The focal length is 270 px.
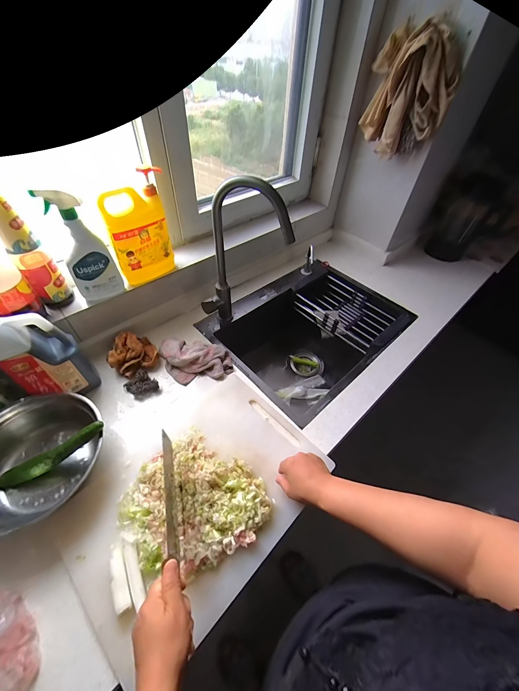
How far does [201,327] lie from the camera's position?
873 millimetres

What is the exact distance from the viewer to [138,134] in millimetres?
666

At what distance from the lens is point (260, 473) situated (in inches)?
22.54

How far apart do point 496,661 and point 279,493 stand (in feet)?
1.343

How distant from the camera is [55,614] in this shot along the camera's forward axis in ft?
1.404

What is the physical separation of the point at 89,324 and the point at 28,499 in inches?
18.70

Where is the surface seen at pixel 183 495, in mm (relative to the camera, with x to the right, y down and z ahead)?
(-144, 286, 521)

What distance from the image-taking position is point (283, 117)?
1029mm

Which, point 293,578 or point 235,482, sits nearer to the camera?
point 235,482

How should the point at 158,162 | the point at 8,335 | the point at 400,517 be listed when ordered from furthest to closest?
the point at 158,162, the point at 8,335, the point at 400,517

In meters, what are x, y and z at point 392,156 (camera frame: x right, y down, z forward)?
(0.449, -0.639, 0.926)

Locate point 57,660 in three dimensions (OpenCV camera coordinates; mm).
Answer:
(-297, 464, 402)

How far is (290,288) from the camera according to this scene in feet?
3.421

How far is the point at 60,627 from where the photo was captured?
0.420 meters

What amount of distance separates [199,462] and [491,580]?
18.14 inches

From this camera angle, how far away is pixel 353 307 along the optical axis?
3.553ft

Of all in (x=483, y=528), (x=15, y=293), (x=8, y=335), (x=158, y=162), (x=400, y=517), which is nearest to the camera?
(x=483, y=528)

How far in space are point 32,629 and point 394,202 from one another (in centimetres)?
144.9

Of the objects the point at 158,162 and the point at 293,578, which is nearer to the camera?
the point at 158,162

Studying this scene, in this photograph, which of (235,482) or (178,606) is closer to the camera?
(178,606)

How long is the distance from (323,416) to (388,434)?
118.5 cm

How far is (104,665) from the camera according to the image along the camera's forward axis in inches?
15.72

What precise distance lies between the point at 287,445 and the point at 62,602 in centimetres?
45.8
